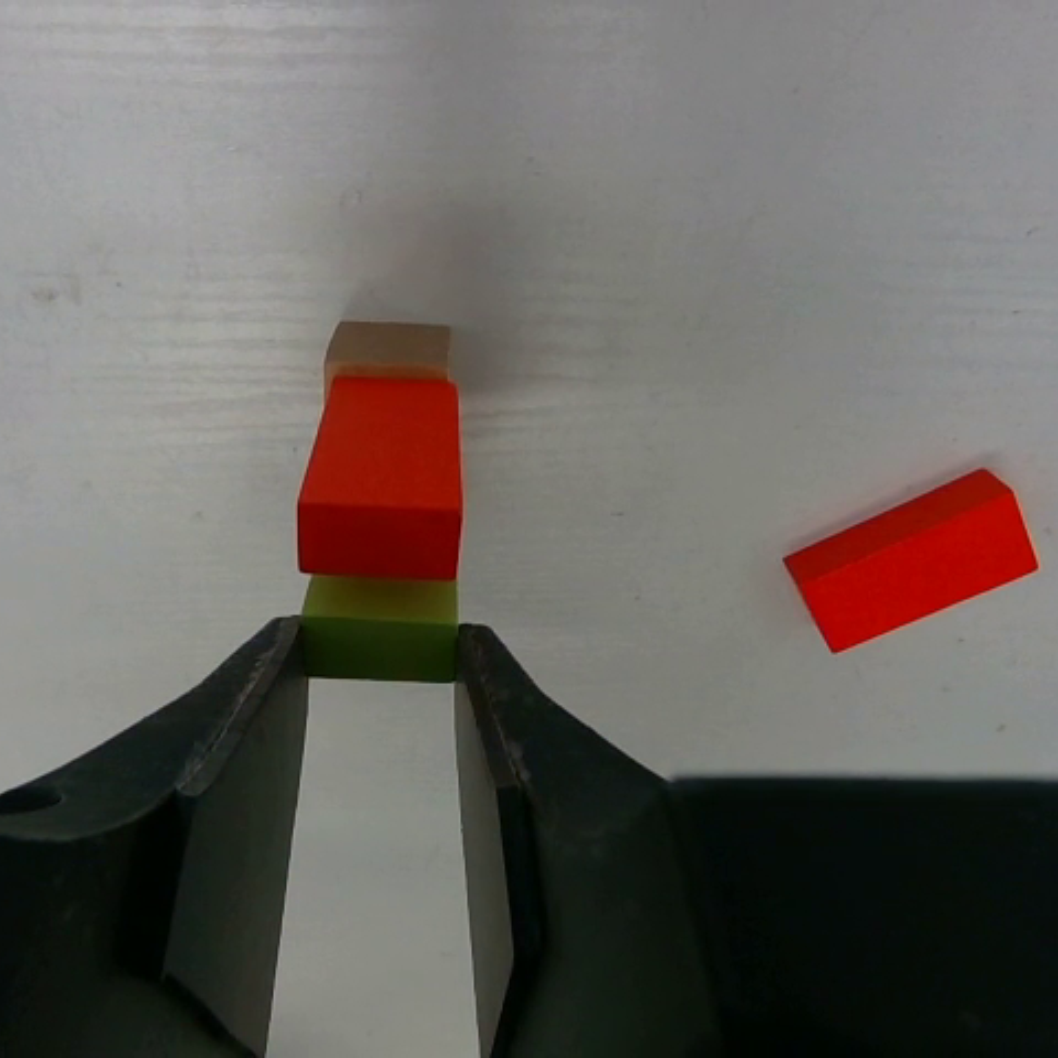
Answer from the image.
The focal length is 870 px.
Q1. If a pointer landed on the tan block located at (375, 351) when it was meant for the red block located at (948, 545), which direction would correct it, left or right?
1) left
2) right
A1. 2)

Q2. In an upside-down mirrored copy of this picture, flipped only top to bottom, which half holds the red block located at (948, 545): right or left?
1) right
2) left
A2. 1)

